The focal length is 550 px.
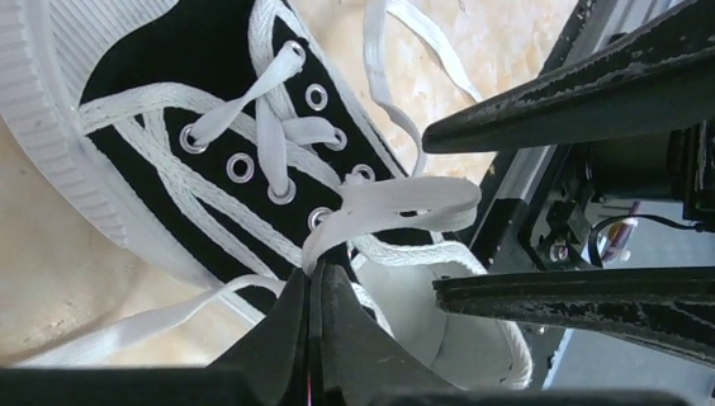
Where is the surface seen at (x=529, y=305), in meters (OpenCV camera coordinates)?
(0.033, 0.020, 0.109)

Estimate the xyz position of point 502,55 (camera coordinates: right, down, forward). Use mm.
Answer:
(89, -91, 345)

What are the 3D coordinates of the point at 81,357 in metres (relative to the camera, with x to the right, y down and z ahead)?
(-0.096, 0.054, 0.183)

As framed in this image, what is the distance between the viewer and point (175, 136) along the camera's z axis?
0.155 meters

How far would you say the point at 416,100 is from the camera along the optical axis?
11.55 inches

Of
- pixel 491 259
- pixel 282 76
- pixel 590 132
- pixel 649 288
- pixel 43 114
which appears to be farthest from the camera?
pixel 491 259

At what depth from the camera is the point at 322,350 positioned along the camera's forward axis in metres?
0.090

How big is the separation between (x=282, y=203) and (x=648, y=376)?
518 mm

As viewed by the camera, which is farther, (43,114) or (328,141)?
(328,141)

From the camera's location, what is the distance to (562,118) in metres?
0.110

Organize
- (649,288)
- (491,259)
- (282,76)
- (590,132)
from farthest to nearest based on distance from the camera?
(491,259), (282,76), (590,132), (649,288)

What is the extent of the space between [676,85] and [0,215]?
18.0cm

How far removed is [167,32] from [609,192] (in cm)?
34.1

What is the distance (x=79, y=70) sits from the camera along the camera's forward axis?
139 millimetres

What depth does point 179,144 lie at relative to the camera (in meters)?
0.155

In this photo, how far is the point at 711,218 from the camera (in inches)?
13.33

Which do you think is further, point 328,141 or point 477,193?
point 328,141

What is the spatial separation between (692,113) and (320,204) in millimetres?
96

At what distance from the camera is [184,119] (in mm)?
156

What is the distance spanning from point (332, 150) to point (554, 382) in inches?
12.69

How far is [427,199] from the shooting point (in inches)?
5.61

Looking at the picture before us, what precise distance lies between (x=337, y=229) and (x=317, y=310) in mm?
39

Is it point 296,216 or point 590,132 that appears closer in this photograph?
point 590,132
